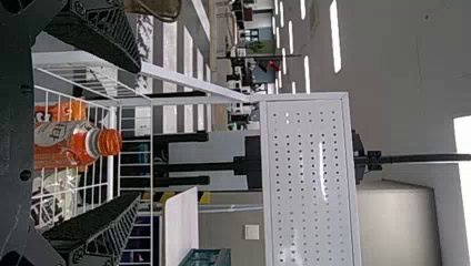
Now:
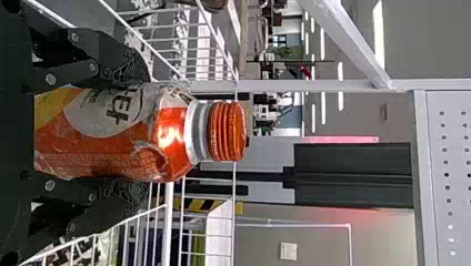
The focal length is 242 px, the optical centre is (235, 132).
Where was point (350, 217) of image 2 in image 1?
hidden
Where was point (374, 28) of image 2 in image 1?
[331, 27]
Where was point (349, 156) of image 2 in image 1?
hidden
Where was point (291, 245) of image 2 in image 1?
[254, 226]
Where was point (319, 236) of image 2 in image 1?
hidden
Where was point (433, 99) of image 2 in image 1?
[271, 106]
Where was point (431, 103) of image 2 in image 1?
[269, 109]
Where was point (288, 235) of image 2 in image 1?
[249, 217]
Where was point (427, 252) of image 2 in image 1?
[265, 198]
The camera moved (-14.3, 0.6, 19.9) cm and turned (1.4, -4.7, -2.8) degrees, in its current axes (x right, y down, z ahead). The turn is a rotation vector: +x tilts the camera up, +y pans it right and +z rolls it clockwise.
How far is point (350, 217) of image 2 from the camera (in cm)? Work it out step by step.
In image 1: hidden, so can't triangulate
Estimated depth ≈ 177.3 cm
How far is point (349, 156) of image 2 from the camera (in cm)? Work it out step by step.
In image 1: hidden, so can't triangulate
Estimated depth ≈ 122.5 cm
